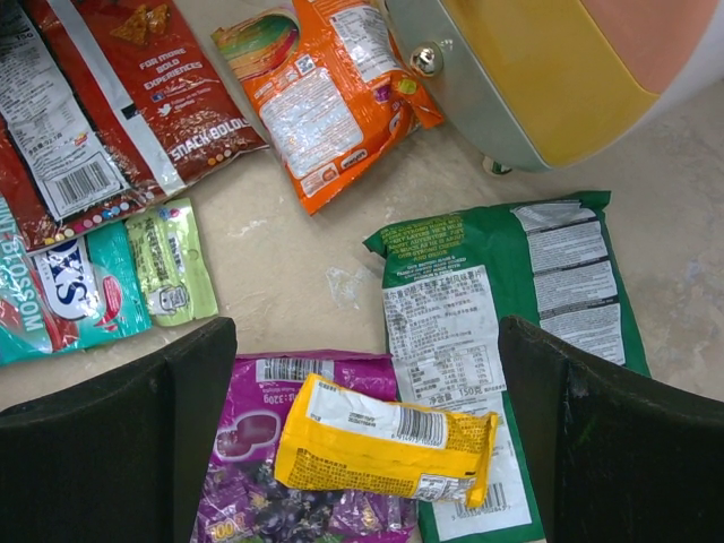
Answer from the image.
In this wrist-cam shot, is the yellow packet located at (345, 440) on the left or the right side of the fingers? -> The yellow packet located at (345, 440)? left.
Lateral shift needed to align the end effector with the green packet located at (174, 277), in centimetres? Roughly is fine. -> For the green packet located at (174, 277): 14 cm to the left.
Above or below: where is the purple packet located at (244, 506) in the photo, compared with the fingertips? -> The purple packet located at (244, 506) appears below the fingertips in the photo.
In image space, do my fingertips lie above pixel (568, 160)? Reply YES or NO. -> NO.
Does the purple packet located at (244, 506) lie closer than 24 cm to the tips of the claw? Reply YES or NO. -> YES
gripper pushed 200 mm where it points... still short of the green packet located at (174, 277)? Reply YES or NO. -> NO
